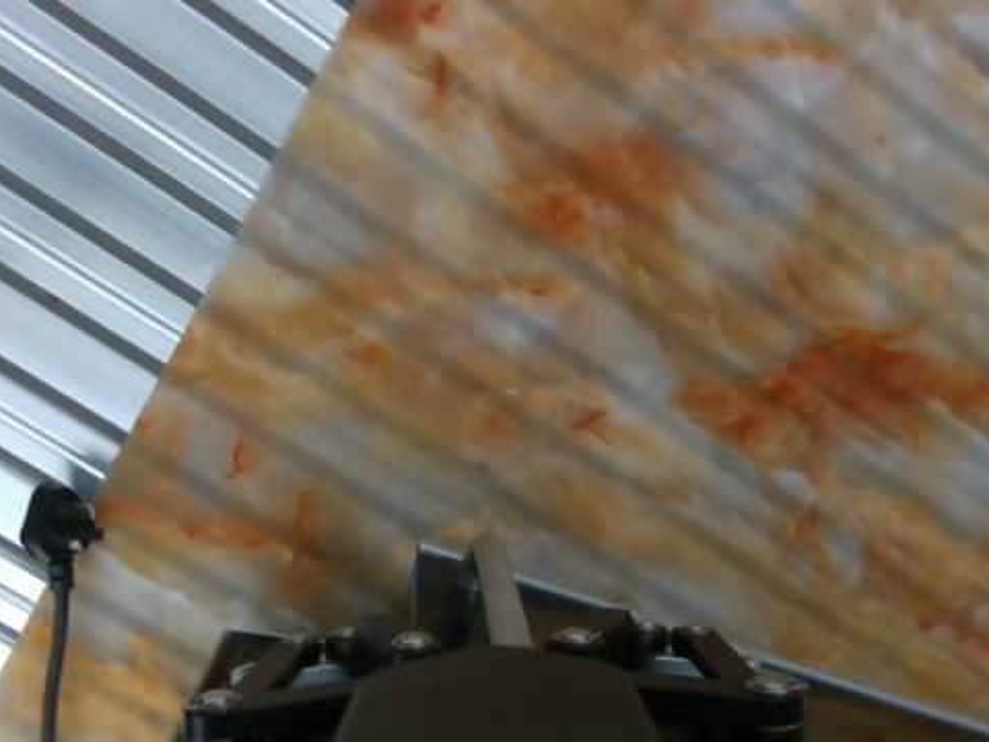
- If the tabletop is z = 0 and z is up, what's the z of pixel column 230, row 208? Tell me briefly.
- It's 0.0 cm up.
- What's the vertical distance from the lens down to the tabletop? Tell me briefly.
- It's 47.5 cm up.
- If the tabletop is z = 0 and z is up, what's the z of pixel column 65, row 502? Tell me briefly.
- Its height is 2.3 cm.
